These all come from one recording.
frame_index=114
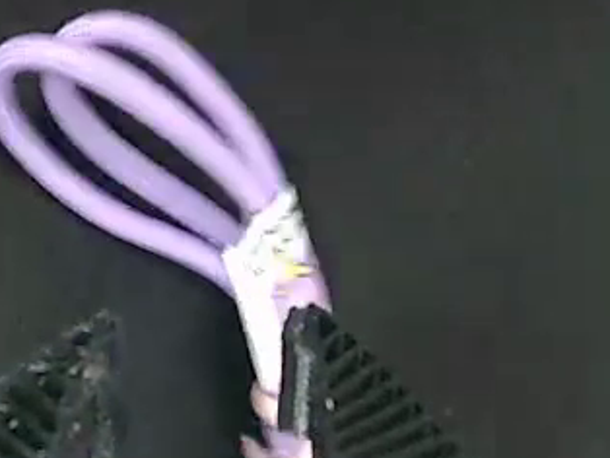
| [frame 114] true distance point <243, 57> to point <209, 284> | 5.4cm. |
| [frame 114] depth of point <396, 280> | 20.9cm. |
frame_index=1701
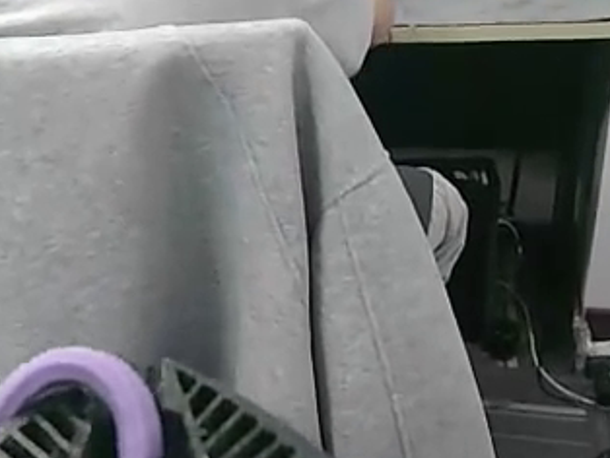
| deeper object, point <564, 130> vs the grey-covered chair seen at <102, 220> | Point <564, 130>. |
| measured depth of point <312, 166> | 60.3cm. |
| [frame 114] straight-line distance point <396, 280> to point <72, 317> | 7.6cm. |
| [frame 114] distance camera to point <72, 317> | 18.5cm. |
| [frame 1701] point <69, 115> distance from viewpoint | 57.1cm. |
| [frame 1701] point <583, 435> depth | 167.5cm. |
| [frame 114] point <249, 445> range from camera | 19.4cm. |
